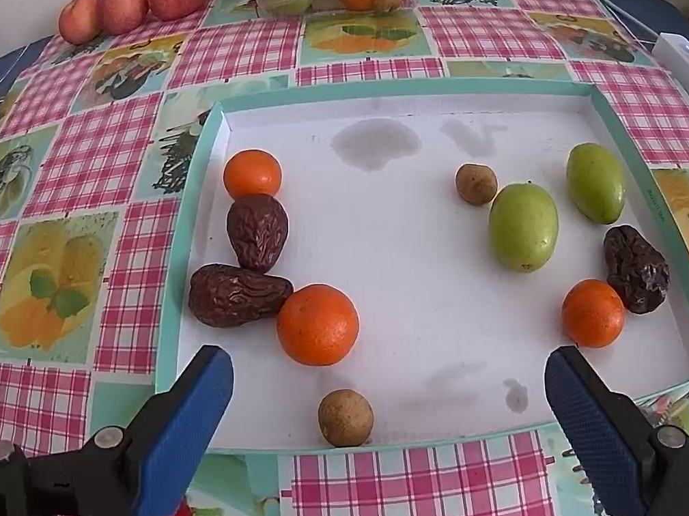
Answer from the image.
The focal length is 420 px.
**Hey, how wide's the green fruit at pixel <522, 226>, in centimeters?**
3.8

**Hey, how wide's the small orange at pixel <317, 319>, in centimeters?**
3.6

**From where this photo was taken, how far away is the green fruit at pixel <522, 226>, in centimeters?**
20.8

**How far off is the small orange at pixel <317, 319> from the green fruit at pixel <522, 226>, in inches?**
4.4

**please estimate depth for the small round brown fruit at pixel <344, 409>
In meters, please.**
0.170

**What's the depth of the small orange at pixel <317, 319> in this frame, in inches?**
7.2

